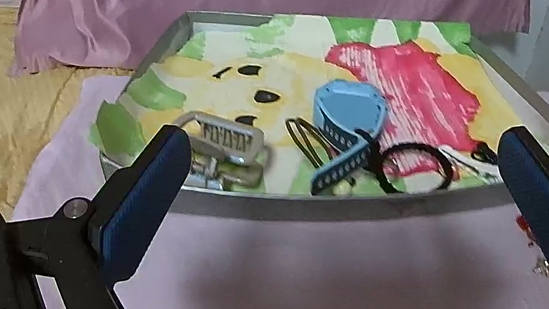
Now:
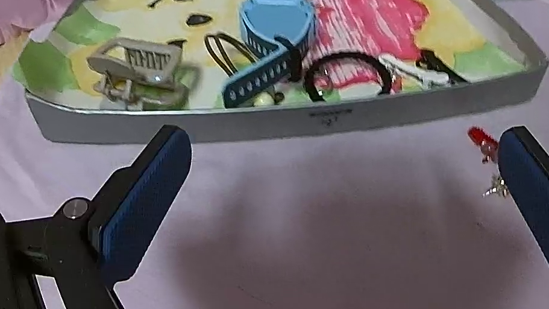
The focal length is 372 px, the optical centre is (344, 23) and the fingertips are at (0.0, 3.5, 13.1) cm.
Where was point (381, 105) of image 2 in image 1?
[447, 196]
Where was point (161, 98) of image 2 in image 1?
[239, 175]
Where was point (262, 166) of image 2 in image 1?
[333, 245]
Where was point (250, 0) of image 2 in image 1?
[326, 88]
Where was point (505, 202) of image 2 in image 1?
[545, 279]
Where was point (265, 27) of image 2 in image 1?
[343, 117]
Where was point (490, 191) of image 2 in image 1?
[535, 271]
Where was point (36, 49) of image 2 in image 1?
[109, 111]
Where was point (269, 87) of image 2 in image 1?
[347, 175]
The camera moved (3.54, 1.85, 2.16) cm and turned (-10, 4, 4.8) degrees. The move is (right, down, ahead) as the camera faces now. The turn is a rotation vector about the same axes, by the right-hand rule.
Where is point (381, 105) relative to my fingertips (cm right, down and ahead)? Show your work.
Match in image 1: (447, 196)
Lens distortion: too large to triangulate
Depth ≈ 20.0 cm
Right of the camera = (x − centre x) × depth ÷ focal length = (381 − 344) × 20.0 ÷ 372 = 2.0 cm
Down from the camera = (y − centre y) × depth ÷ focal length = (105 − 23) × 20.0 ÷ 372 = 4.4 cm
From the fingertips = (right, down, depth) − fingertips = (2.0, 4.4, 20.0) − (0.0, 3.5, 13.1) = (2.0, 0.9, 6.9) cm
Would closing now pinch that exact spot? no
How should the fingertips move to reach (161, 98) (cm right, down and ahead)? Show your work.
Match in image 1: (239, 175)
Lens distortion: too large to triangulate
Depth ≈ 19.3 cm
Right of the camera ≈ -10.6 cm
Down from the camera ≈ 4.3 cm
From the fingertips = (right, down, depth) − fingertips = (-10.6, 4.3, 19.3) − (0.0, 3.5, 13.1) = (-10.6, 0.8, 6.2) cm
Would closing now pinch that exact spot? no
